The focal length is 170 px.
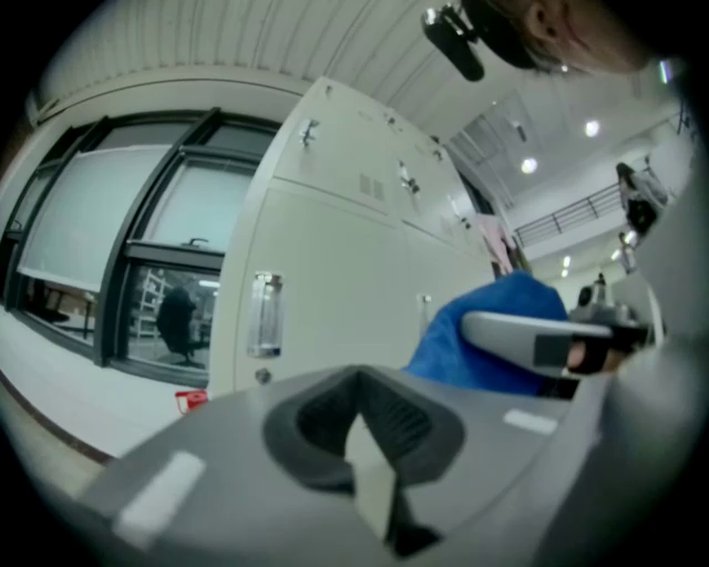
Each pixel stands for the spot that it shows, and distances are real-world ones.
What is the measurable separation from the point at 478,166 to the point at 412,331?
5655 mm

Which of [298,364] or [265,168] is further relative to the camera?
[265,168]

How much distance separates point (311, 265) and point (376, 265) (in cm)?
11.9

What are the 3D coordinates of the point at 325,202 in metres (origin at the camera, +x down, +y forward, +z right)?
(-0.150, 0.286, -0.055)

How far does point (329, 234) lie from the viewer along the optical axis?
0.273 m

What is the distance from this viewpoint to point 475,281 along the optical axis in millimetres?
509

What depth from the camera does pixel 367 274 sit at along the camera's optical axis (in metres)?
0.290

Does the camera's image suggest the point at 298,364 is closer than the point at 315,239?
Yes

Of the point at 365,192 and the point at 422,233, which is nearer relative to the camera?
the point at 365,192

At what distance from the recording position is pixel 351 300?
0.861ft

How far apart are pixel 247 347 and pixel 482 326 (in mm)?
239

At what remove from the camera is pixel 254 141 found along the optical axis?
1.171 meters

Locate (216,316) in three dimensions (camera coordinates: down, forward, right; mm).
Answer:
(40, 168, -169)

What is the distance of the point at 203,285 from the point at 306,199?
879 mm

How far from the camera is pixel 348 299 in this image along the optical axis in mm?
260

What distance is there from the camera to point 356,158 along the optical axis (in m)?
0.367

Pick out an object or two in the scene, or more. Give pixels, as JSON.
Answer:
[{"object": "cloth", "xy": [449, 346]}]

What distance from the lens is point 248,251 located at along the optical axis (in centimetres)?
20.5
